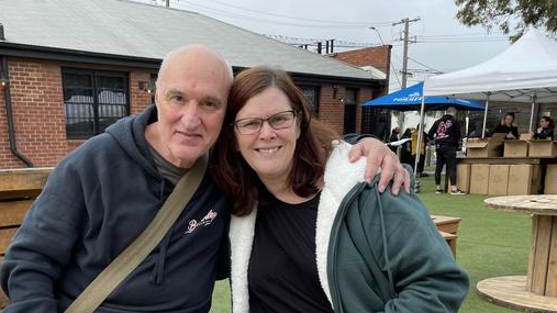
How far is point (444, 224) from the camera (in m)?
4.449
